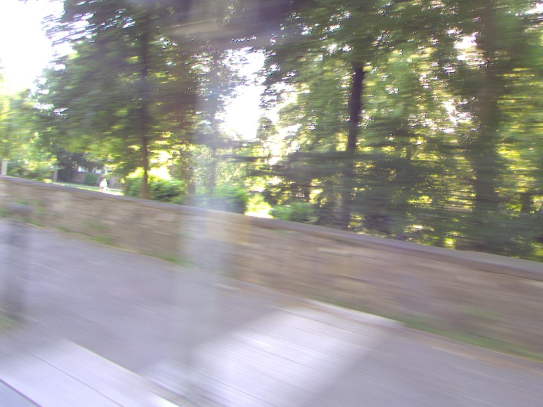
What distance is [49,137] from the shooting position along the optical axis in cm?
1499

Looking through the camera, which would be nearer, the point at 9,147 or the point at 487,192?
the point at 487,192

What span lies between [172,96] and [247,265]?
15.0 feet

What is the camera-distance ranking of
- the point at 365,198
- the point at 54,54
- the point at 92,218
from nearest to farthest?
the point at 365,198 → the point at 92,218 → the point at 54,54

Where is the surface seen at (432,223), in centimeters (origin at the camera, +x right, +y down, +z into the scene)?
(250, 30, 653)

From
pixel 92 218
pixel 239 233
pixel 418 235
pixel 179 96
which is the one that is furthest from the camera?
pixel 179 96

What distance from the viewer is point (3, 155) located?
16.6 m

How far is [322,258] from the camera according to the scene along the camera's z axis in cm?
512

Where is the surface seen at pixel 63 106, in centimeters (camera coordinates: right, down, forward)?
(-560, -254, 1261)

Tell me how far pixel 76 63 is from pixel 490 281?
41.0 ft

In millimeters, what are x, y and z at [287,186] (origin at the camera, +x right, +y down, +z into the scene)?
(369, -348, 9423)

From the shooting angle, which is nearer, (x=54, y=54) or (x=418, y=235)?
(x=418, y=235)

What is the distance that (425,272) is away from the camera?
14.4ft

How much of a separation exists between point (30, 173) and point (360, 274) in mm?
18612

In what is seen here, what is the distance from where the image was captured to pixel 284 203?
8.81m

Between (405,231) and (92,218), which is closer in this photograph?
(405,231)

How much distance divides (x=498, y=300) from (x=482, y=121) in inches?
196

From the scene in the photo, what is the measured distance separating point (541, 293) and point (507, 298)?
0.30 meters

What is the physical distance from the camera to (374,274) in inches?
186

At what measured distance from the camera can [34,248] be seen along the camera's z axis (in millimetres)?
7328

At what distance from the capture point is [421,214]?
6347 mm

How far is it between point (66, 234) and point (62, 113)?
596 centimetres

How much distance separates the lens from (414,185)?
22.9 ft
